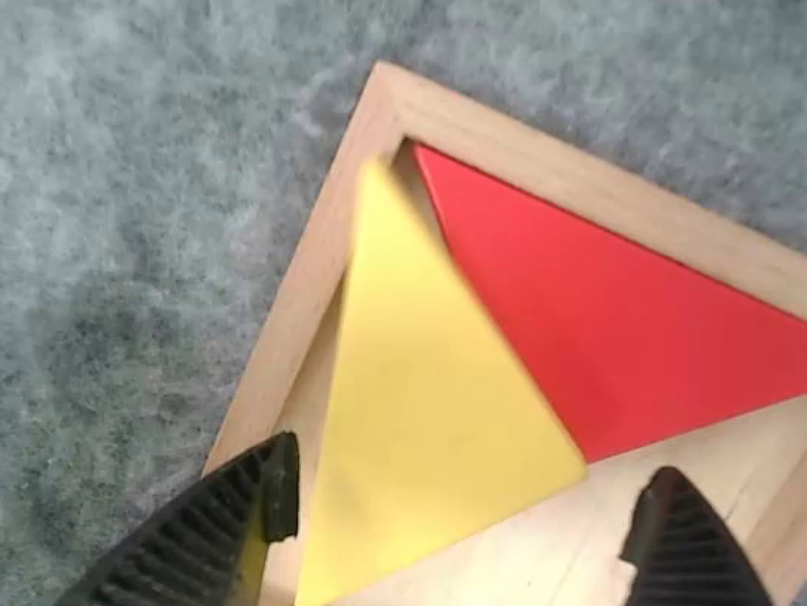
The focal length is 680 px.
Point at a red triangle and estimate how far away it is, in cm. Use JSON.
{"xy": [611, 323], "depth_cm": 12.9}
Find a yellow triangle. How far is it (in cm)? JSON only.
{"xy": [432, 413], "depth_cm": 13.3}
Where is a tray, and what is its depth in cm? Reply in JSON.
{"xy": [314, 279], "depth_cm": 13.3}
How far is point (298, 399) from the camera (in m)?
0.147
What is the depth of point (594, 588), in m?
0.152
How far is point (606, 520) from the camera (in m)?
0.148
